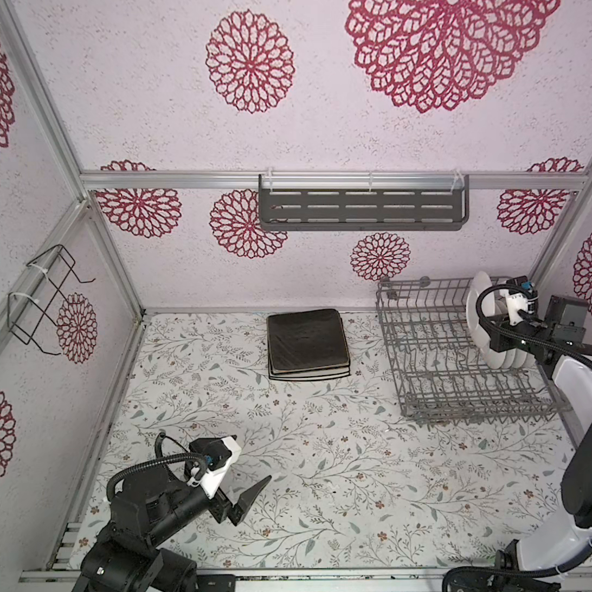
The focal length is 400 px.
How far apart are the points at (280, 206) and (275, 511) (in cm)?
72.7
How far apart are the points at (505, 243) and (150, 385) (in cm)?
103.9
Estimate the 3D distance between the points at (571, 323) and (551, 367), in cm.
9.8
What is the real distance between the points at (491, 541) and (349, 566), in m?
0.294
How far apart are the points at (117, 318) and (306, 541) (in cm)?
81.1
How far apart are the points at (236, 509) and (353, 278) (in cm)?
78.4
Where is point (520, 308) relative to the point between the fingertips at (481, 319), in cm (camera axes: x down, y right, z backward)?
-1.3, 2.5, 11.8
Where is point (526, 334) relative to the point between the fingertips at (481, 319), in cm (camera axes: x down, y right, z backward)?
3.9, 2.9, 13.3
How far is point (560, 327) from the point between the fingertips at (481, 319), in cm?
21.3
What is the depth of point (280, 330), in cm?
111.7
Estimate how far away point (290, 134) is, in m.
0.881
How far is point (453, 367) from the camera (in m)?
1.102
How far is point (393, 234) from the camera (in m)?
1.096
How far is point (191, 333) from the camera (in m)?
1.184
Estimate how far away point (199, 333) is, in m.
1.183
